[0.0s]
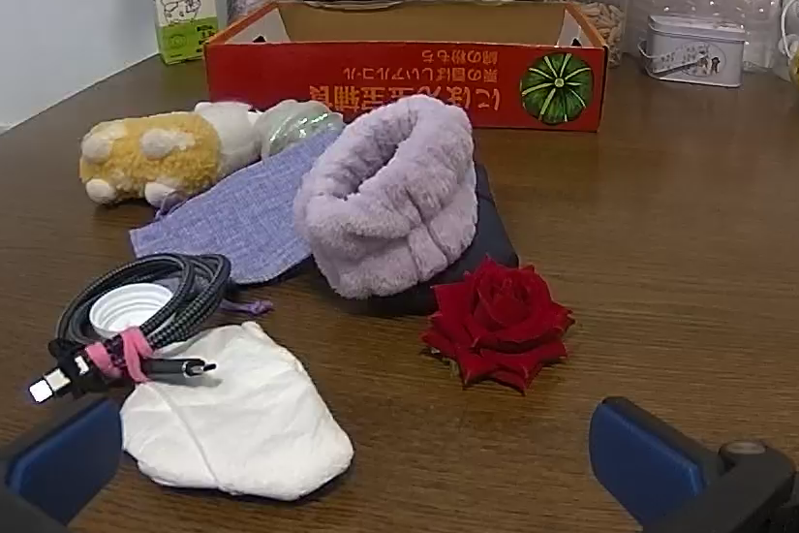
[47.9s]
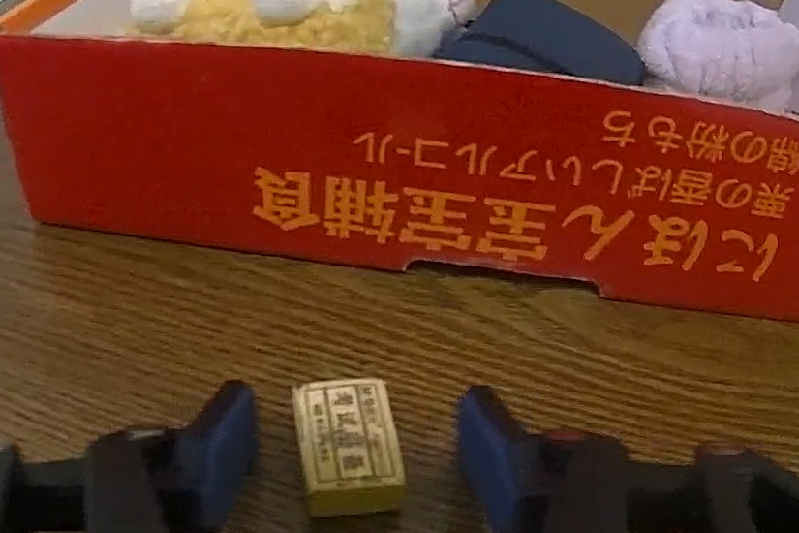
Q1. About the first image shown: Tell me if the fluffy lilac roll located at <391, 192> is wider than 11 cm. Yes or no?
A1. No.

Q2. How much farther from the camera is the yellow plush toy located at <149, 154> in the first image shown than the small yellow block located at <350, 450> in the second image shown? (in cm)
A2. 27.4

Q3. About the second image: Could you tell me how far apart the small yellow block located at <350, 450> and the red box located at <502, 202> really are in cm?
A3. 8.0

